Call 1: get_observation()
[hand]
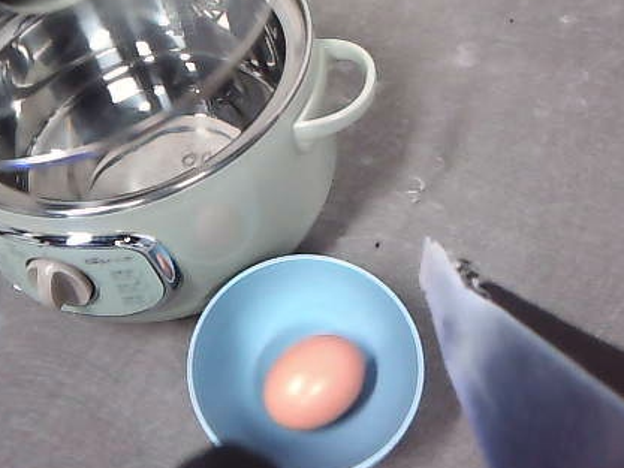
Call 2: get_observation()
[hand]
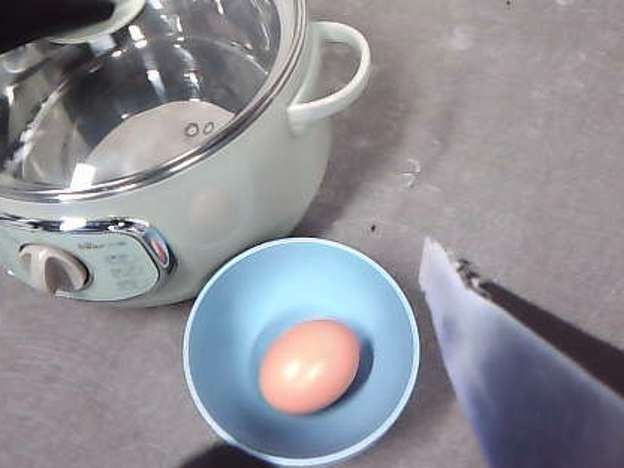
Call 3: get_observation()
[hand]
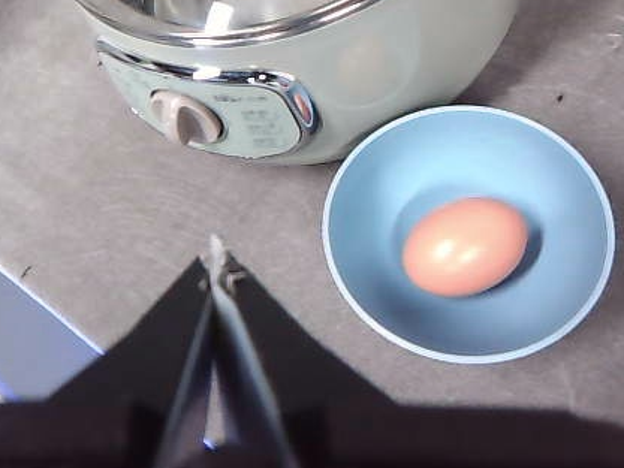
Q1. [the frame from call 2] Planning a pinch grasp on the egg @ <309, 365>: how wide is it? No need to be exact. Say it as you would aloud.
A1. Fifty-eight millimetres

